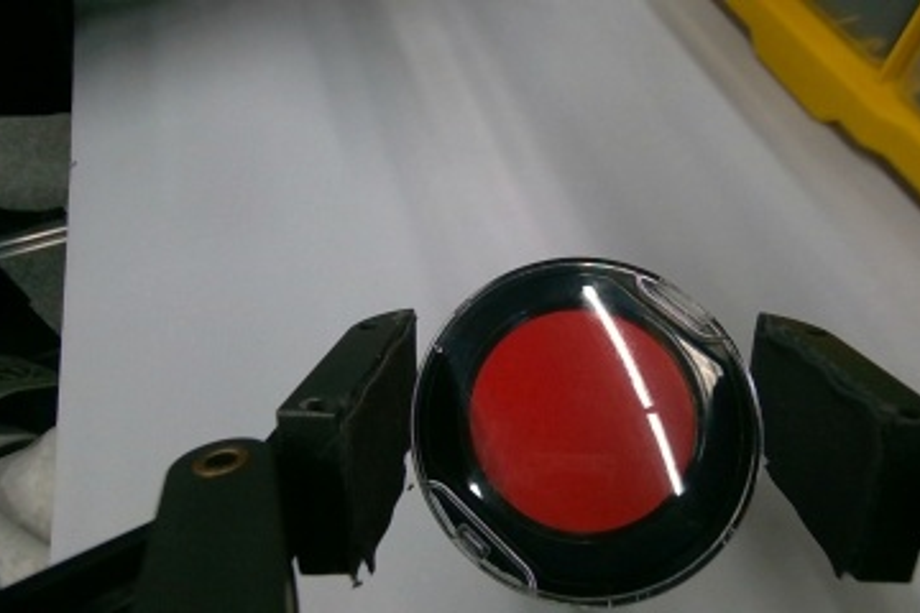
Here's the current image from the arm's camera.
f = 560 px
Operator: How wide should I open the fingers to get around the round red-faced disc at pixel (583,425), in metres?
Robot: roughly 0.033 metres
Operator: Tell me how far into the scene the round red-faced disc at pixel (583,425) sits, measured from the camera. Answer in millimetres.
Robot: roughly 82 millimetres
